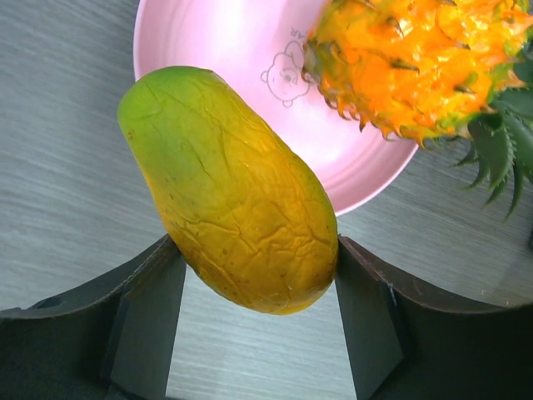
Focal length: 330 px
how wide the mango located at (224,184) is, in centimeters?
Maybe 5.5 centimeters.
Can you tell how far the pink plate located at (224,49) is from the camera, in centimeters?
About 21.4 centimeters.
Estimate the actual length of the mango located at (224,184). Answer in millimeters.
I'd put the mango located at (224,184) at 105 millimeters.
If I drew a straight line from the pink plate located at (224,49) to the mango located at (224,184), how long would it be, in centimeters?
My estimate is 14.2 centimeters.
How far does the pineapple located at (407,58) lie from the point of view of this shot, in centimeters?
14.4 centimeters, roughly.
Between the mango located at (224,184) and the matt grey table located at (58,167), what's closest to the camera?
The mango is nearer.
